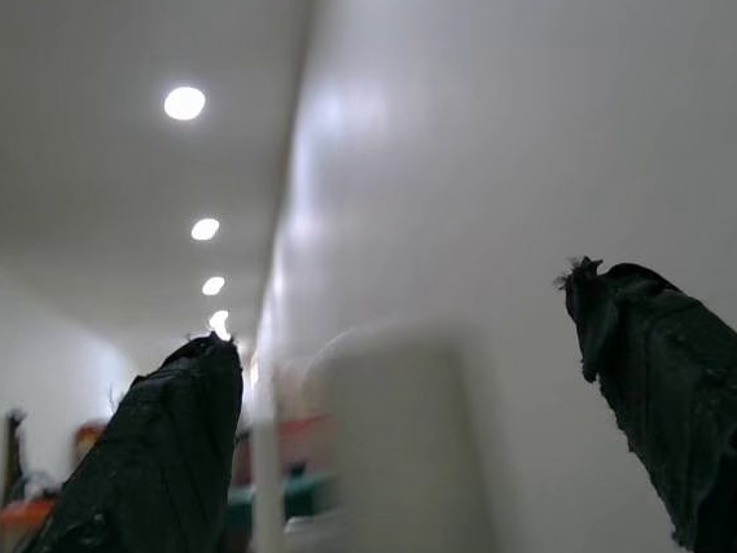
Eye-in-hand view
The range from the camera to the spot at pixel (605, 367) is 9 cm.
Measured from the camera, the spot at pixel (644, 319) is 8 cm away.
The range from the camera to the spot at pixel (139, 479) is 6 cm.
